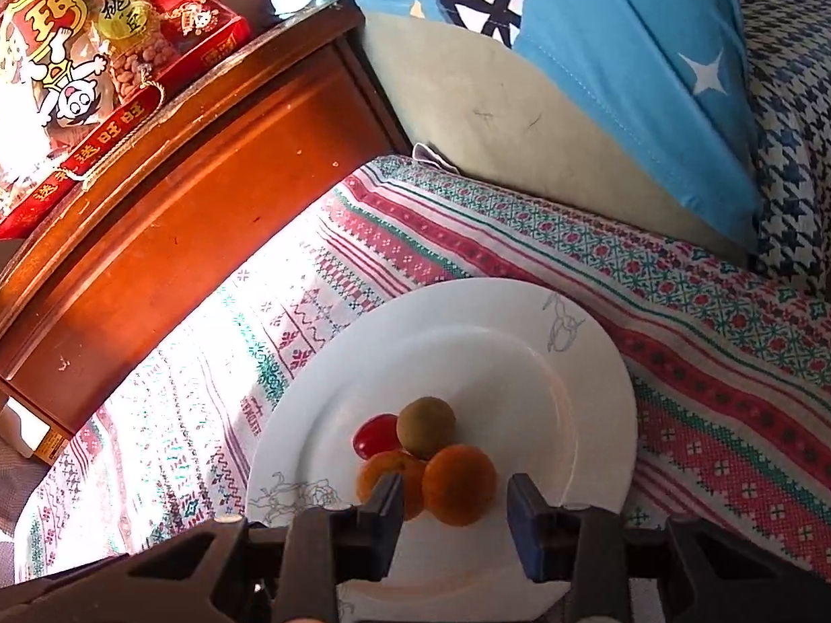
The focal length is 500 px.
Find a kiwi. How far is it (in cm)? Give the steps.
Pixel: (425, 423)
Endpoints: (401, 443), (452, 409)
Span in the image = √((452 - 401)² + (443 - 409)²) = 61 px
True span ≈ 2.8 cm
Distance from the camera = focal length × true span / span in the image = 500 × 2.8 / 61 = 23.0 cm
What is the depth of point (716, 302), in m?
0.210
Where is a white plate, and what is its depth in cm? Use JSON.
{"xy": [533, 380], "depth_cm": 23.2}
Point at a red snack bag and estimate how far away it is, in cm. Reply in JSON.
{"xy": [81, 49], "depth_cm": 34.5}
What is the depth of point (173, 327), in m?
0.407
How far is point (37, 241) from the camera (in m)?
0.285
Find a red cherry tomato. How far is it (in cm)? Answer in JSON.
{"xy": [377, 435], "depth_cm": 23.6}
